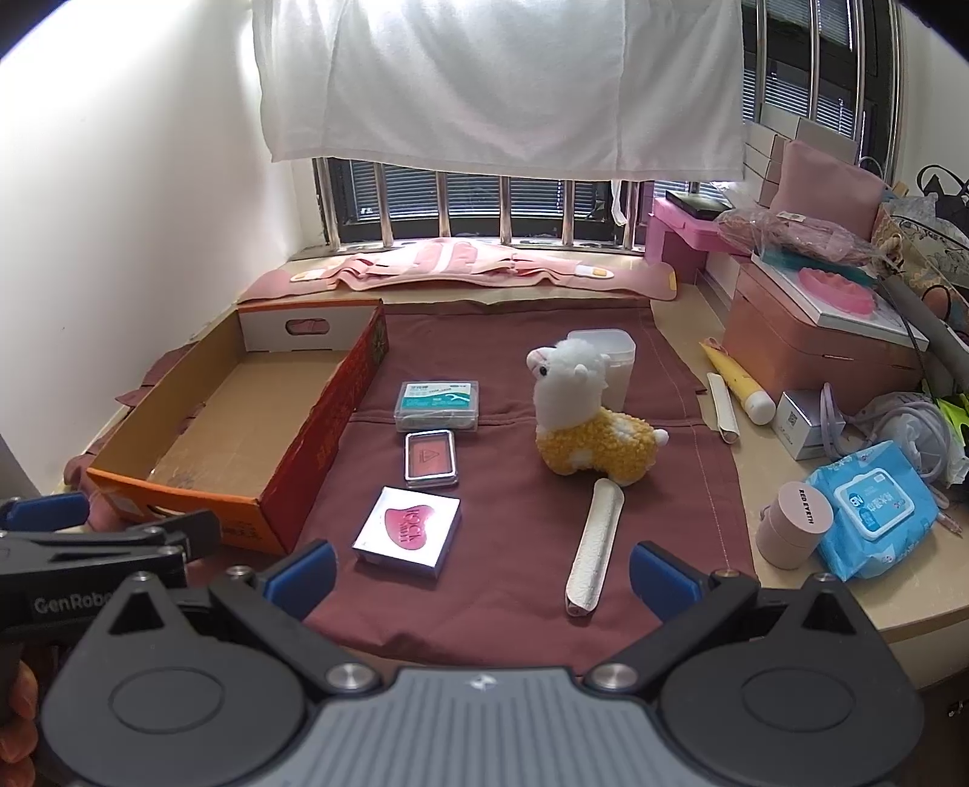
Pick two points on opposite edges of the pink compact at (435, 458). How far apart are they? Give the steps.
Physical size: about 4.8 cm
Edge pixels: (404, 462), (456, 457)
Size in pixels = sqrt((456 - 404)^2 + (462 - 457)^2) = 52 px
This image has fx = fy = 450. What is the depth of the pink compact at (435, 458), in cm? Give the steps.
Distance = focal length * physical size / size in pixels = 450 * 4.8 / 52 = 41.5 cm
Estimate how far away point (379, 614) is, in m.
0.298
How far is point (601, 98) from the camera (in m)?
0.636
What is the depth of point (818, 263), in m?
0.429
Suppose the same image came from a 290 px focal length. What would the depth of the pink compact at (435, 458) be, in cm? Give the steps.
Distance = focal length * physical size / size in pixels = 290 * 4.8 / 52 = 26.8 cm
